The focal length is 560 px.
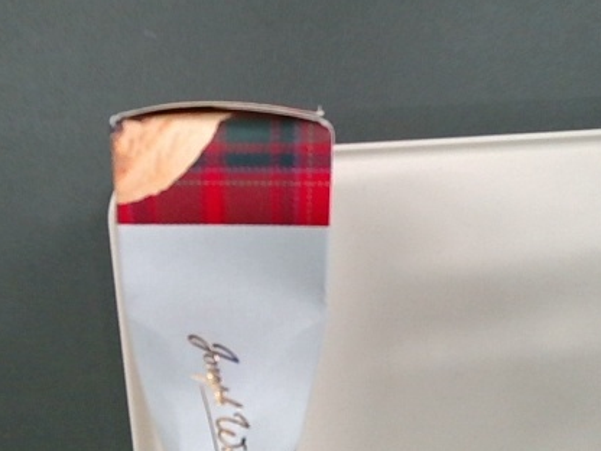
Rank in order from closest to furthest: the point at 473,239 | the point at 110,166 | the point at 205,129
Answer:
the point at 205,129 < the point at 110,166 < the point at 473,239

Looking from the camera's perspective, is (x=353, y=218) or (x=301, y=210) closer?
(x=301, y=210)

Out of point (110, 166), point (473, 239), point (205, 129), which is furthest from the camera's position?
point (473, 239)

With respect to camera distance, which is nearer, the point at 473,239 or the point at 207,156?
the point at 207,156

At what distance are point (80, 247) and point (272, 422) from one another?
0.241m

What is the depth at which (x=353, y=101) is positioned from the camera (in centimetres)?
32.3

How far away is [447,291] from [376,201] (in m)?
0.069

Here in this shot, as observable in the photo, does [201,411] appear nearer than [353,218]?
Yes

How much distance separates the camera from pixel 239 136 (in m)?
0.102

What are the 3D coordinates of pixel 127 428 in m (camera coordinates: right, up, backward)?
(-0.105, -0.123, -0.328)

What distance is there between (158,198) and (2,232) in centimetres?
25.3

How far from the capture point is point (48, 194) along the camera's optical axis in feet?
1.023

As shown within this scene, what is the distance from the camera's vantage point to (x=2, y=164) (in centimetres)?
30.8

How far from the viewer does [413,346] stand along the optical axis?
339 mm

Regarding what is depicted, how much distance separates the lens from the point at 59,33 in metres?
0.304

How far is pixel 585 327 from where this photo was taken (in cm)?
34.4

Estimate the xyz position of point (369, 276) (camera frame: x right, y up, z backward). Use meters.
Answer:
(0.040, -0.031, -0.332)

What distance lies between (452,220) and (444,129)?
0.053 meters

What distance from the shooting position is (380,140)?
1.070 ft

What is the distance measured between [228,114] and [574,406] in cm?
33.6

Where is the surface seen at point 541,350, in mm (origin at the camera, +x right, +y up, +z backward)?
(147, -77, -345)

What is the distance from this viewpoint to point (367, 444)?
1.120 feet

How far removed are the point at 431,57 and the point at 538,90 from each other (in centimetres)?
6.5
